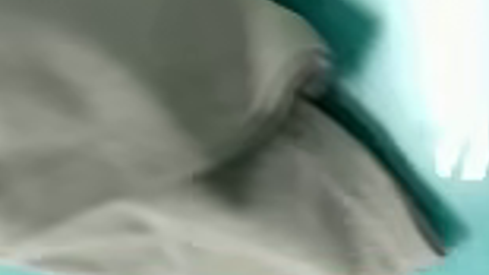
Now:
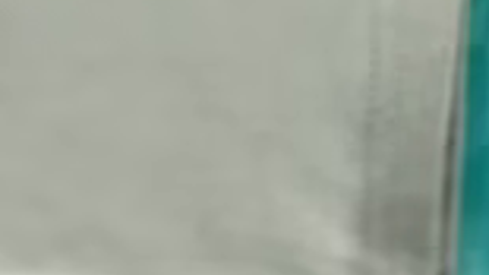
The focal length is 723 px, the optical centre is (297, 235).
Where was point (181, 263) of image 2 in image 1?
out of view
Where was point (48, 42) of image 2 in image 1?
out of view
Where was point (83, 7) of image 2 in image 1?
out of view
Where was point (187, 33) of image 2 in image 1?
out of view
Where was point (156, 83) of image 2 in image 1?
out of view
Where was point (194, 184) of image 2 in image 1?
out of view
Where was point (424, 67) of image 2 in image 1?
out of view
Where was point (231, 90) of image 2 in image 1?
out of view
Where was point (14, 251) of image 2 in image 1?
out of view
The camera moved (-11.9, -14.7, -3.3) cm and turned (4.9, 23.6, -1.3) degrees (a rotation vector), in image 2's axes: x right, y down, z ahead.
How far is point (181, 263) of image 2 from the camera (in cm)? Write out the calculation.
In image 1: out of view, so can't triangulate
Estimated depth ~ 22.3 cm
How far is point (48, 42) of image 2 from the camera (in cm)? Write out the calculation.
In image 1: out of view, so can't triangulate
Estimated depth ~ 20.1 cm
